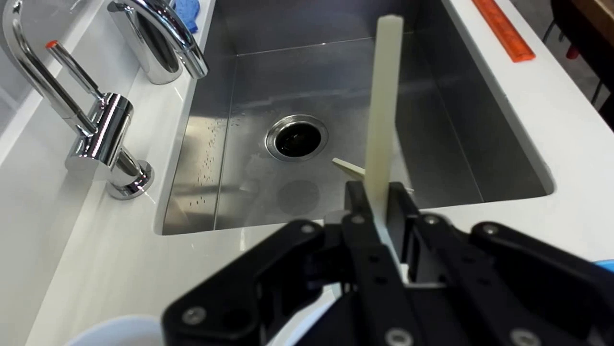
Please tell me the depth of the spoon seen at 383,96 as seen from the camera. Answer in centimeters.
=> 14.7 centimeters
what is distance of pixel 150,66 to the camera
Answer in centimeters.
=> 49.9 centimeters
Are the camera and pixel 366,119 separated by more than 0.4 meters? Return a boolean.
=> true
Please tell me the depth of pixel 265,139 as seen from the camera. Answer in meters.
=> 0.672 meters
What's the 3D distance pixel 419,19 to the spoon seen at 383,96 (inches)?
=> 27.2 inches
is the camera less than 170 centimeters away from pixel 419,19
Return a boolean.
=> true
